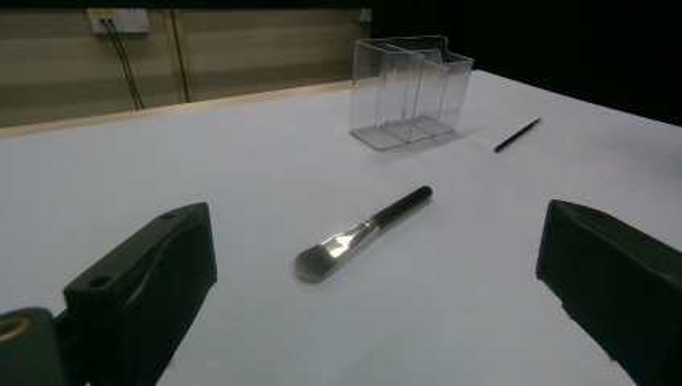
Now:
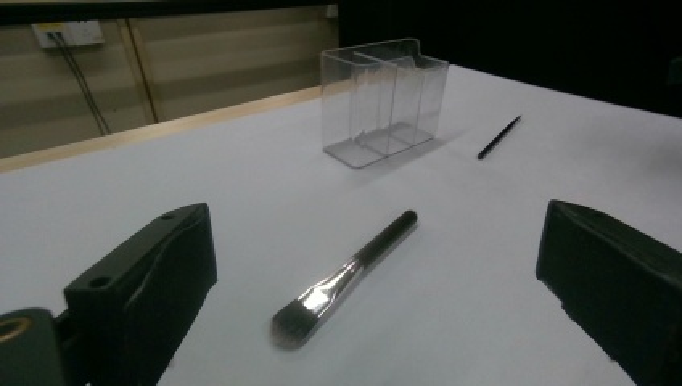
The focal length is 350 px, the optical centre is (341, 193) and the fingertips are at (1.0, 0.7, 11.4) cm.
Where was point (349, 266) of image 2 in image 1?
[368, 224]
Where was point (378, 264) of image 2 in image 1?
[393, 227]
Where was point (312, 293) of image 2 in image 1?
[333, 241]
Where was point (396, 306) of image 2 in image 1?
[407, 261]
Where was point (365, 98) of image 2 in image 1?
[392, 90]
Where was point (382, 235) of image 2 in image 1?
[399, 203]
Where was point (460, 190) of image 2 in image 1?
[475, 176]
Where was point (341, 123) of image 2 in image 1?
[368, 111]
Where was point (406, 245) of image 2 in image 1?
[419, 215]
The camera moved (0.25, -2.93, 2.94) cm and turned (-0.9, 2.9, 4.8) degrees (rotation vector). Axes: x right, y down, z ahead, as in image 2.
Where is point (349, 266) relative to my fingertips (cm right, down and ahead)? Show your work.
Match in image 1: (368, 224)
Lens distortion: small
Without the rotation = (368, 224) rotated by (0.9, -2.9, -4.8) degrees = (352, 217)
Disparity in y = 217 − 266 = -49 px
Pixels from centre = 217 − 193 = 24 px
Depth = (focal length × move down − pixels from centre × move ahead) / disparity = (350 × (-2.93) − 24 × 2.94) / (-49) = (-1025.5 − 70.56) / (-49) = -1096.06 / (-49) = 22.4 cm
Right of the camera = (x − centre x) × depth / focal length = (349 − 341) × 22.4 / 350 = 0.5 cm
Down from the camera = (y − centre y) × depth / focal length = (266 − 193) × 22.4 / 350 = 4.7 cm
Offset = (right, down, depth) − fingertips = (0.5, 4.7, 22.4) − (1.0, 0.7, 11.4) = (-0.5, 4.0, 11.0) cm
Between the fingers? no
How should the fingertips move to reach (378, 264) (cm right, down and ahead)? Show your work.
Match in image 1: (393, 227)
Lens distortion: small
Without the rotation = (393, 227) rotated by (0.9, -2.9, -4.8) degrees = (377, 218)
Disparity in y = 218 − 264 = -46 px
Pixels from centre = 218 − 193 = 25 px
Depth = (focal length × move down − pixels from centre × move ahead) / disparity = (350 × (-2.93) − 25 × 2.94) / (-46) = (-1025.5 − 73.5) / (-46) = -1099 / (-46) = 23.9 cm
Right of the camera = (x − centre x) × depth / focal length = (378 − 341) × 23.9 / 350 = 2.5 cm
Down from the camera = (y − centre y) × depth / focal length = (264 − 193) × 23.9 / 350 = 4.8 cm
Offset = (right, down, depth) − fingertips = (2.5, 4.8, 23.9) − (1.0, 0.7, 11.4) = (1.5, 4.1, 12.5) cm
Between the fingers? no
